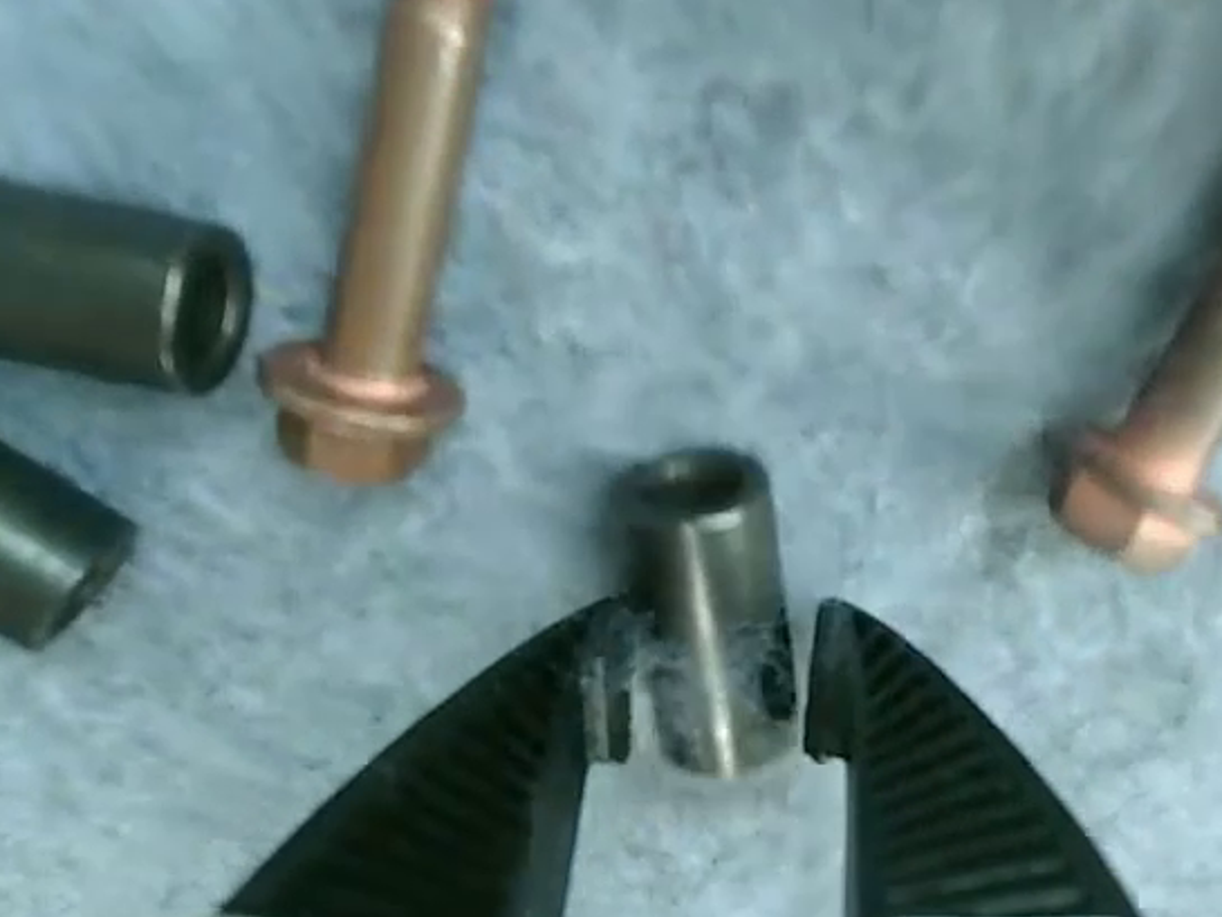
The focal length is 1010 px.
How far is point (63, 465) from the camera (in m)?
0.12
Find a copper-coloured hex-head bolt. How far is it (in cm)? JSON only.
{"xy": [364, 409], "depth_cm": 10.3}
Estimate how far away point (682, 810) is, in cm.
14.0
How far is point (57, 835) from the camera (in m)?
0.14
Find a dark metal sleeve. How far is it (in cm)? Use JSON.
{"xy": [104, 290], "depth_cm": 9.8}
